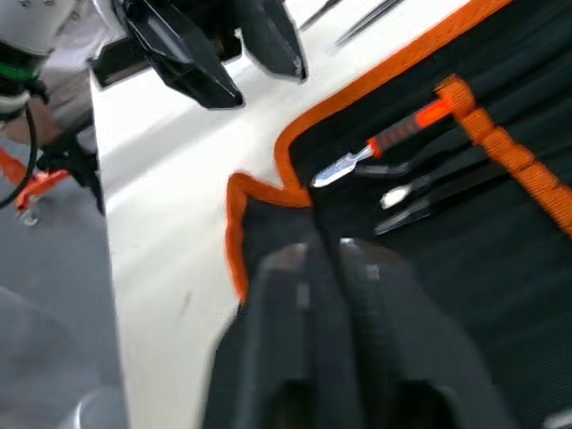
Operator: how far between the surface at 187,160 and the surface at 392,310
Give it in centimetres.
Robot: 26.4 cm
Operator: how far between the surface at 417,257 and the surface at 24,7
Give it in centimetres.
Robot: 25.6 cm
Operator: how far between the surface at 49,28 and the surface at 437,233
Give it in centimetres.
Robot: 25.5 cm
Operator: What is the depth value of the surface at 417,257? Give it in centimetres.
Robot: 16.9 cm
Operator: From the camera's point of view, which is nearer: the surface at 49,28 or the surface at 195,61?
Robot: The surface at 195,61
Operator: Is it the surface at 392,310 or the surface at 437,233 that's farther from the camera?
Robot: The surface at 437,233
